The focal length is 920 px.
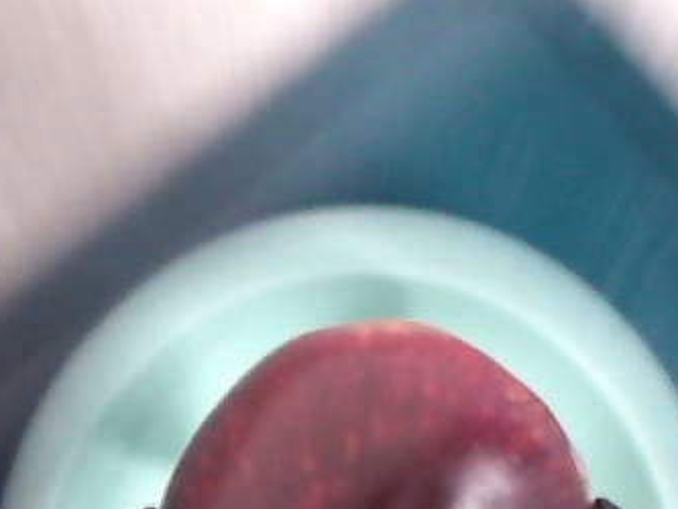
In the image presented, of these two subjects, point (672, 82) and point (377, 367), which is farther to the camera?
point (672, 82)

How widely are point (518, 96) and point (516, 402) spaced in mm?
154

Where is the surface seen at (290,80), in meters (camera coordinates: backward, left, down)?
(-0.248, 0.013, -0.046)

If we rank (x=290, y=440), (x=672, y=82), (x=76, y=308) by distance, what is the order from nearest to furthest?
(x=290, y=440) < (x=76, y=308) < (x=672, y=82)

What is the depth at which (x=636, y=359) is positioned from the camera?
0.232 m

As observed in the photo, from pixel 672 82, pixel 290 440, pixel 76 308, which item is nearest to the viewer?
pixel 290 440

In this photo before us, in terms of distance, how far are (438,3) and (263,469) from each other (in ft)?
0.590

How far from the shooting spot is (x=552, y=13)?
0.256 metres

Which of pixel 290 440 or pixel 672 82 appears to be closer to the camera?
pixel 290 440

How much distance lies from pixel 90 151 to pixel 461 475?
167 millimetres

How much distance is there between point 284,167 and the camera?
0.795 ft

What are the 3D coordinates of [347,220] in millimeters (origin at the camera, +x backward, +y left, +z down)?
(-240, -2, -9)

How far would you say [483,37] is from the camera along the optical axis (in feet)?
0.831

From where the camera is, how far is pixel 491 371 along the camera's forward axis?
0.115 meters

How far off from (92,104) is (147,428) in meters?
0.092

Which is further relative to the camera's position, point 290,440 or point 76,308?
point 76,308

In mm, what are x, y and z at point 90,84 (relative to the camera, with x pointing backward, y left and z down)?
(-245, 64, -44)

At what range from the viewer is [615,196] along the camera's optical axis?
244 millimetres

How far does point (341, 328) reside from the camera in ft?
0.397

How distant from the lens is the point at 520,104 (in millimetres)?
249

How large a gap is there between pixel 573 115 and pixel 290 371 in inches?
6.32

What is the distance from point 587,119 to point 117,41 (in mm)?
126

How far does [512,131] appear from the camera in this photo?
0.812 feet
